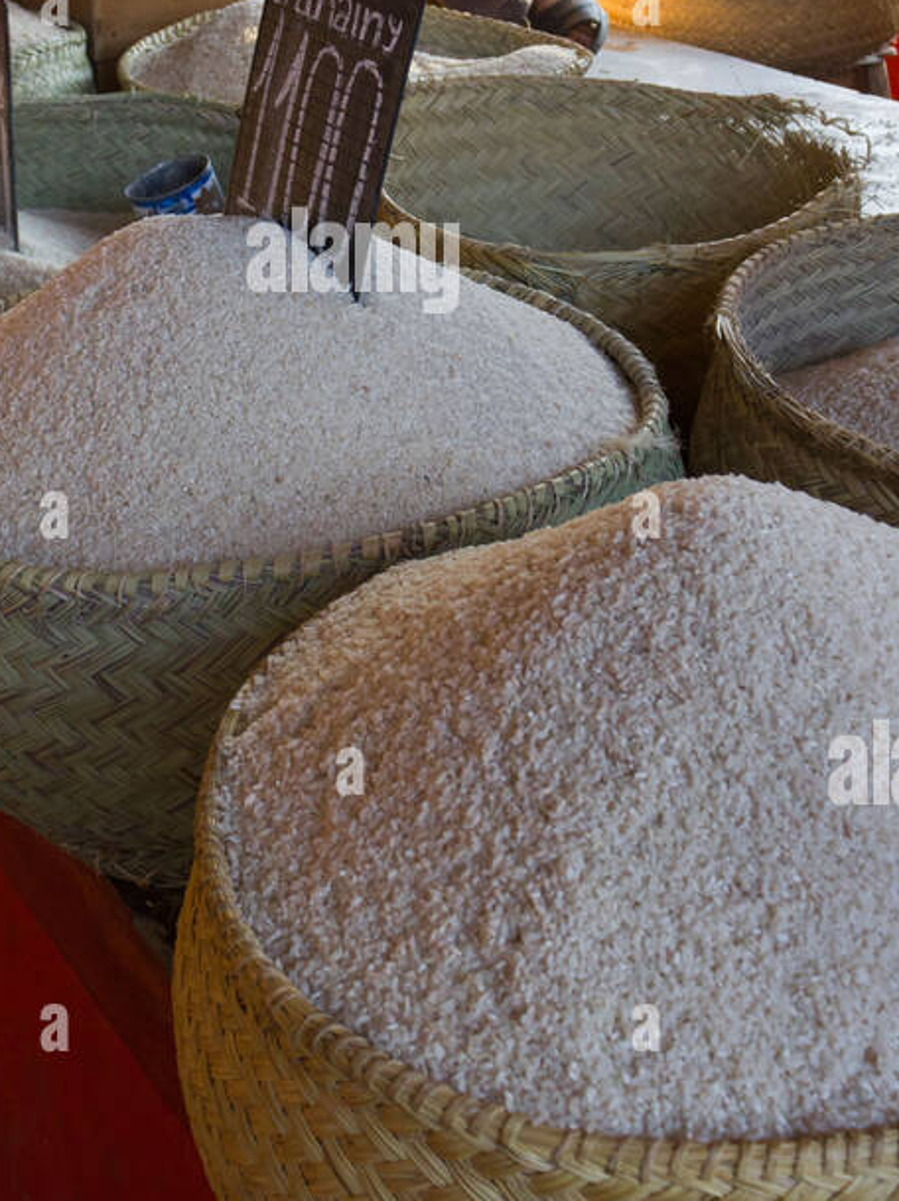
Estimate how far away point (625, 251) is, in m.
1.512
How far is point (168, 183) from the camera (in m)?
1.265
